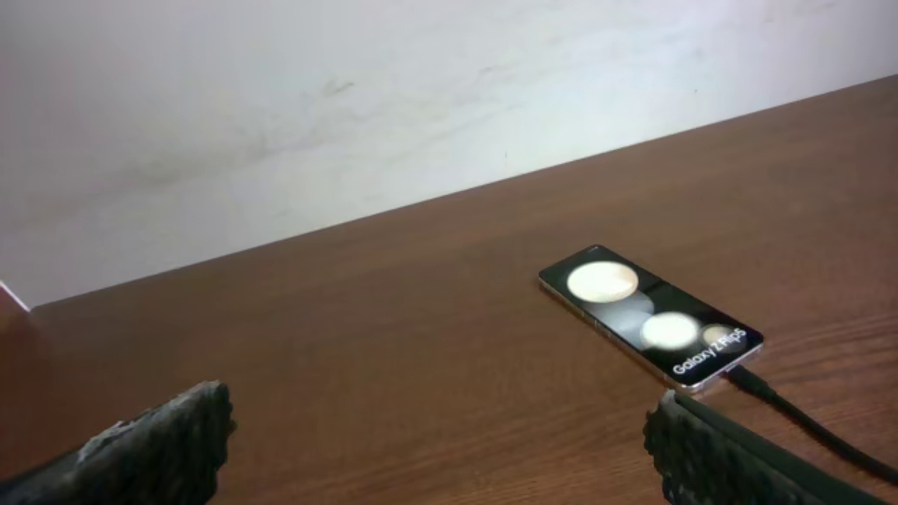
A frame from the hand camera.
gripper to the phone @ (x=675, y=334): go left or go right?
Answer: right
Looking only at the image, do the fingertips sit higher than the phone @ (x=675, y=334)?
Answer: no
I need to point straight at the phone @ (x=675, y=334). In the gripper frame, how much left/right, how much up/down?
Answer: right by 0.156 metres, down by 0.117 metres
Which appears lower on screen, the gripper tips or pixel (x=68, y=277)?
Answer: the gripper tips
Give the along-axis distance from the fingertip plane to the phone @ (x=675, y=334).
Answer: 0.187 metres
